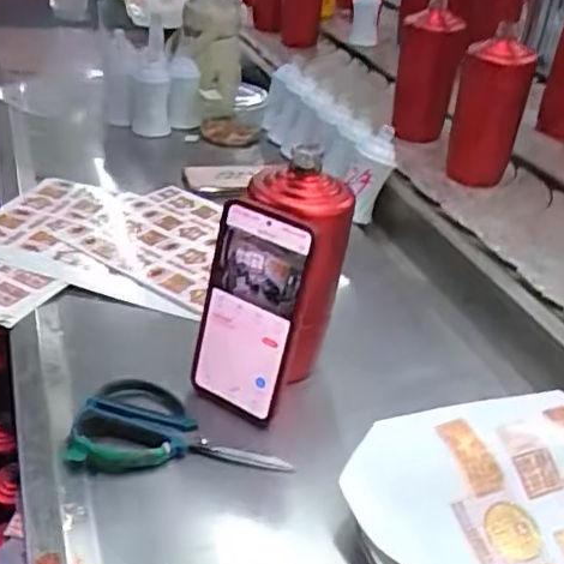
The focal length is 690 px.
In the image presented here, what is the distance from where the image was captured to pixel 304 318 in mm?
555

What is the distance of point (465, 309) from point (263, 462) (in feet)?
1.131

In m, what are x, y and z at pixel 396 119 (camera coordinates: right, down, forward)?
(0.176, -0.250, 1.078)

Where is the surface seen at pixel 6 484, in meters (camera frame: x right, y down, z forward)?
(-0.393, 0.288, 0.964)

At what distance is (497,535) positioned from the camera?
47.0 centimetres

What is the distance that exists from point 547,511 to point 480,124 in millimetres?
577

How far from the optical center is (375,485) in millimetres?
474

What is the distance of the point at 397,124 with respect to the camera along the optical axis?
1.078 meters

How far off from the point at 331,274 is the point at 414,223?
1.165ft

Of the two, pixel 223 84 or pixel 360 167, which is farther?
pixel 223 84

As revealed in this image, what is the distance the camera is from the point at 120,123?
1.109 meters

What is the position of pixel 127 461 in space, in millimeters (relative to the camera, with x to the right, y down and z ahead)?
(-112, 130, 494)

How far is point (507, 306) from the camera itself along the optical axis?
2.431 ft

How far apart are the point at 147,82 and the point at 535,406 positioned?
2.373ft

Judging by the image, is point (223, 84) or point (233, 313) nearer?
point (233, 313)

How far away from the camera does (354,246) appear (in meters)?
0.906

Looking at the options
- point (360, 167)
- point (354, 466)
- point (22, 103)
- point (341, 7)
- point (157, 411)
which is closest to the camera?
point (354, 466)

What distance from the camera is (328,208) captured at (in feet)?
1.732

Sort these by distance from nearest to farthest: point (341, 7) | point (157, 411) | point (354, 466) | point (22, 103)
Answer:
point (354, 466)
point (157, 411)
point (22, 103)
point (341, 7)

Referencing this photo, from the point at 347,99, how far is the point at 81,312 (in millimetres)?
529

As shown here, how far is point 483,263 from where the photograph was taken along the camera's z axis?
780mm

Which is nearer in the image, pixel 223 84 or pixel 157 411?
pixel 157 411

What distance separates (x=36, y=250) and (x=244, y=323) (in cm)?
28.9
